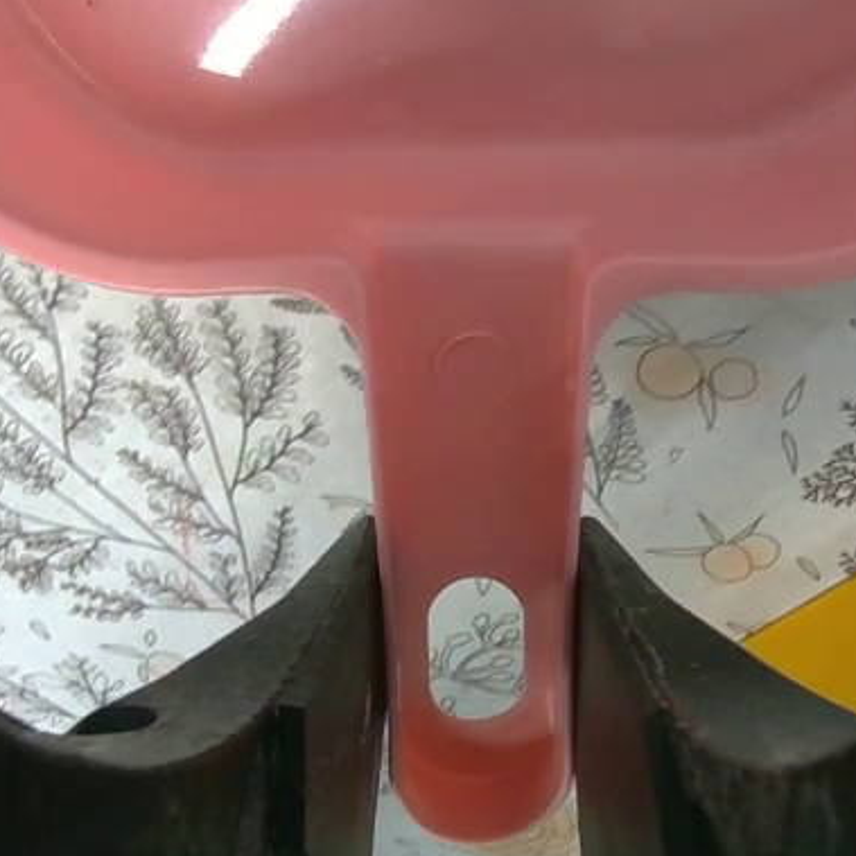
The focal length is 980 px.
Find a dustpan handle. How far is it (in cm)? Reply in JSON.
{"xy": [477, 308], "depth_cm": 11.0}
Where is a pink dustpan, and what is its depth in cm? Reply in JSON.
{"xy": [477, 102], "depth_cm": 12.8}
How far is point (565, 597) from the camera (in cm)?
12.5
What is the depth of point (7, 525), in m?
0.192
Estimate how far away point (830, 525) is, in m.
0.184
